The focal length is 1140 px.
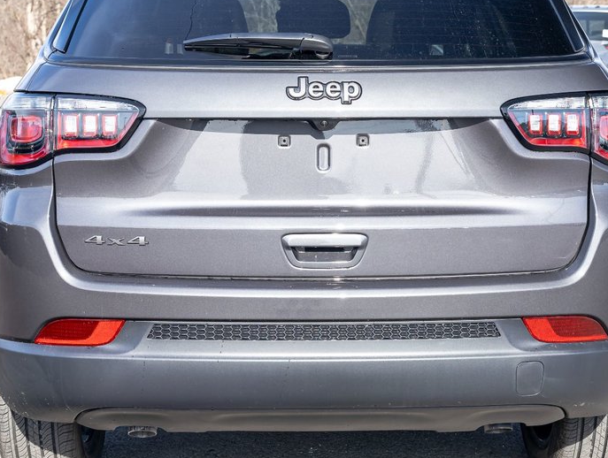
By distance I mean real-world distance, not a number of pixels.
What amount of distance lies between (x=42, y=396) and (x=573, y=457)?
5.56 ft

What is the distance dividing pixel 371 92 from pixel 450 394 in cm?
83

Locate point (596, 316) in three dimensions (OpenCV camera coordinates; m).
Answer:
(0.79, 0.24, 3.09)

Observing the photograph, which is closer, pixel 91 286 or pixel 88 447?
pixel 91 286

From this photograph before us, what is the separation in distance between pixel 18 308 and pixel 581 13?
50.7 ft

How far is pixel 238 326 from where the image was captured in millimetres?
3002

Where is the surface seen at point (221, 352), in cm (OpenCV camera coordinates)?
(-21, 32, 298)

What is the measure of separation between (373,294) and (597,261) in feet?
2.08

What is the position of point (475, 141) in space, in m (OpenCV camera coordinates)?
(0.46, -0.24, 3.06)

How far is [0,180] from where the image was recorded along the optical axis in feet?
10.4

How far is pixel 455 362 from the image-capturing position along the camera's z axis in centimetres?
298

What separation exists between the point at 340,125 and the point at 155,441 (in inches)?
68.3

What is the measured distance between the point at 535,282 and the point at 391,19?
0.84 meters

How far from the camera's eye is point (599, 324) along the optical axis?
10.2 ft

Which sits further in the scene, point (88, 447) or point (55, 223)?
point (88, 447)

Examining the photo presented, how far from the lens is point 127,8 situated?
10.7 feet

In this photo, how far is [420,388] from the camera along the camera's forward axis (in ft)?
9.86

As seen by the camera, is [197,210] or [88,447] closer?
[197,210]

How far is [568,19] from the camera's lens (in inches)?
131

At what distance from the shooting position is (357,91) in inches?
118

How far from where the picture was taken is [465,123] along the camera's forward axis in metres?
3.06
